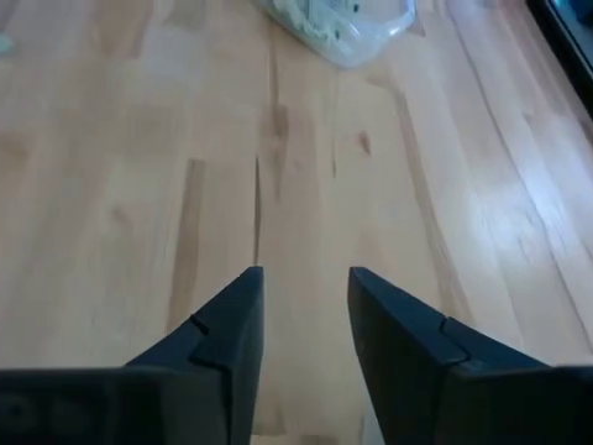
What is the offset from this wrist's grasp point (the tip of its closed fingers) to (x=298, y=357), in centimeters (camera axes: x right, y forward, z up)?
(-0.4, 9.9, -5.2)

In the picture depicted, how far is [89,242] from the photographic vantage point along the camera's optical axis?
203mm

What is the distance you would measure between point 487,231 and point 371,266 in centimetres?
10.5

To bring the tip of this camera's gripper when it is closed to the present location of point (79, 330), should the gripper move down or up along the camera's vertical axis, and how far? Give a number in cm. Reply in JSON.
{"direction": "down", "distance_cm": 3.2}

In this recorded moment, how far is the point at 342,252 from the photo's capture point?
9.87 inches

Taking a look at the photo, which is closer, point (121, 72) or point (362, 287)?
point (362, 287)

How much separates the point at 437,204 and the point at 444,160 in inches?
1.88

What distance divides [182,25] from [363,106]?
15.7 cm

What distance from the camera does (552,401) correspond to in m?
0.04

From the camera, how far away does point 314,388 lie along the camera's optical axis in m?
0.20

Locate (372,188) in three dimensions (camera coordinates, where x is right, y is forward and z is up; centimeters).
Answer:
(5.3, 28.5, 2.4)

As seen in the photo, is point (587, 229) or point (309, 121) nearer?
point (309, 121)

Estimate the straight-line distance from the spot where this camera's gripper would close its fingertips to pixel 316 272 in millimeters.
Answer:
129

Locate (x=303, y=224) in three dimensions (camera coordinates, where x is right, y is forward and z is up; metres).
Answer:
(0.004, 0.252, -0.001)

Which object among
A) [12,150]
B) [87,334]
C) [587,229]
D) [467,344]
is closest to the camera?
[467,344]

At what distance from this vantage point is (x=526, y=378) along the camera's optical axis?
46 millimetres

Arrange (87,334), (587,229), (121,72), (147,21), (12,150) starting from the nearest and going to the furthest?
1. (87,334)
2. (12,150)
3. (121,72)
4. (147,21)
5. (587,229)

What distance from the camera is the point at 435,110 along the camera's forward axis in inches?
13.99

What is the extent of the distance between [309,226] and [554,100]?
13.27 inches

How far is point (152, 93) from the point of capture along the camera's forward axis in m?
0.27

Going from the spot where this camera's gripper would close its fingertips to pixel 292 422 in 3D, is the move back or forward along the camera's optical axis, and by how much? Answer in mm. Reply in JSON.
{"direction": "forward", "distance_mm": 82}

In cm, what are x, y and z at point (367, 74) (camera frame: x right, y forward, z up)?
(6.1, 35.2, 12.8)

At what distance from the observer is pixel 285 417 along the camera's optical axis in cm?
19.3

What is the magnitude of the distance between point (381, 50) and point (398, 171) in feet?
0.47

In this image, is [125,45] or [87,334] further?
[125,45]

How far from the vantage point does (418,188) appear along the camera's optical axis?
0.30 metres

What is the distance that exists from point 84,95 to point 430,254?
0.25 meters
